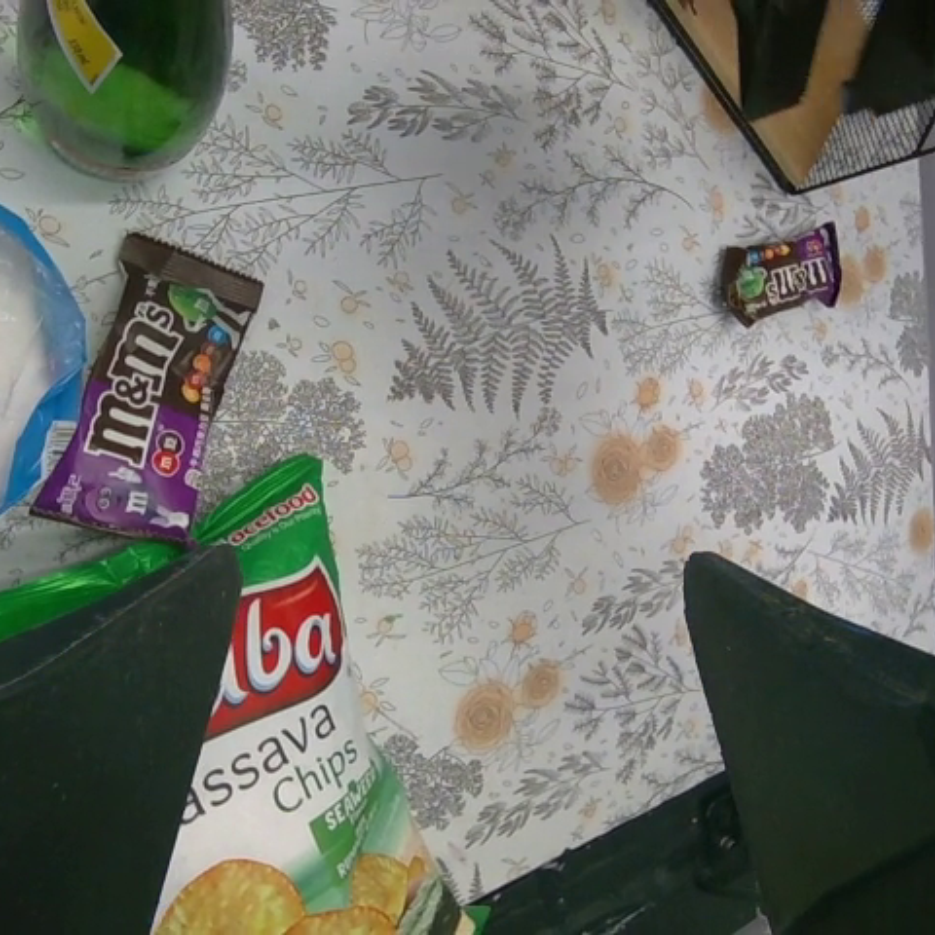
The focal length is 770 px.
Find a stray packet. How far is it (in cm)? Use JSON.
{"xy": [123, 478], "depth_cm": 30.7}
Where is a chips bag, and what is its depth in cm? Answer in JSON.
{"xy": [300, 842], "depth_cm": 29.7}
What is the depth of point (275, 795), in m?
0.29
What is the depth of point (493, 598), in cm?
44.5
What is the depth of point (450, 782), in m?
0.43
